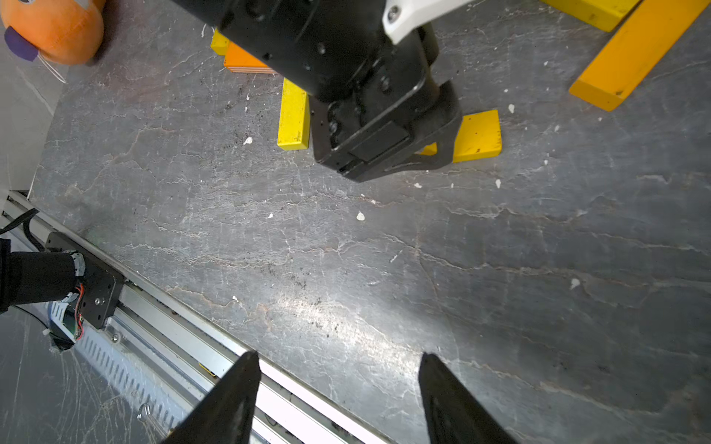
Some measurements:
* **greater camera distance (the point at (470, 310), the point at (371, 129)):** the point at (470, 310)
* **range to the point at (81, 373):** 0.335 m
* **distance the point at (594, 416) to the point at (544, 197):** 0.135 m
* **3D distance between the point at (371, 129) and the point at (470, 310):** 0.153 m
